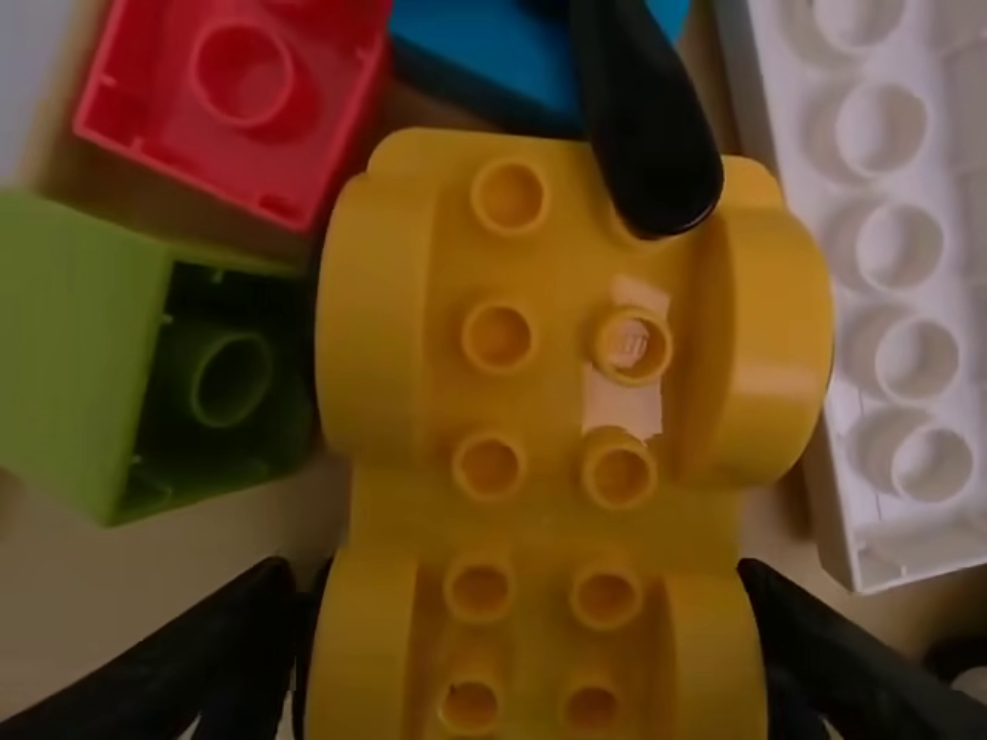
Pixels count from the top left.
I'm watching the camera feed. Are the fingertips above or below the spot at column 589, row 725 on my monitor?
Above.
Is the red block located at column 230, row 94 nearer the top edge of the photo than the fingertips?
Yes.
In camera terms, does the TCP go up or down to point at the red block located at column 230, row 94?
up
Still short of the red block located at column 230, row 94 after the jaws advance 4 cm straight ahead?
No.
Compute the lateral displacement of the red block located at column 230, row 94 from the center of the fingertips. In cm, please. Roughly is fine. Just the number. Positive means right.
-4
